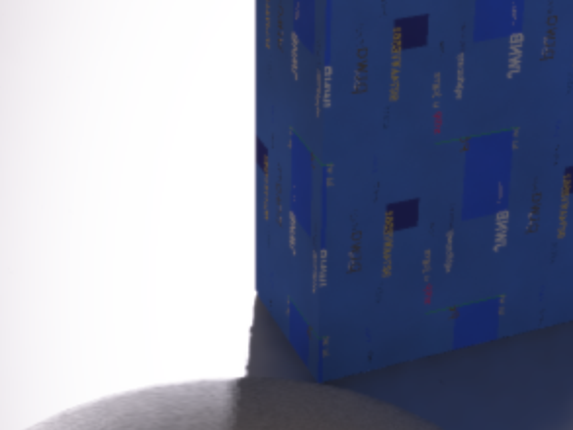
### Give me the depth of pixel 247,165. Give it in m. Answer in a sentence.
The distance between the camera and pixel 247,165 comes out to 0.803m.

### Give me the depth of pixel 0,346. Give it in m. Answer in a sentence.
The distance between the camera and pixel 0,346 comes out to 0.689m.

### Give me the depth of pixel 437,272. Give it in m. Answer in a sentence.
The distance between the camera and pixel 437,272 comes out to 0.664m.

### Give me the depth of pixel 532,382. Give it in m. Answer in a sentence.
The distance between the camera and pixel 532,382 comes out to 0.671m.

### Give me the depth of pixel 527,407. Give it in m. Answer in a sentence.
The distance between the camera and pixel 527,407 comes out to 0.658m.

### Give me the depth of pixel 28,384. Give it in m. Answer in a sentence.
The distance between the camera and pixel 28,384 comes out to 0.670m.

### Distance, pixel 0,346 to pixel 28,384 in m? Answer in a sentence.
The direct distance between pixel 0,346 and pixel 28,384 works out to 0.026m.

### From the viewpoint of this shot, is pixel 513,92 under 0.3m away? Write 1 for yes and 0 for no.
0

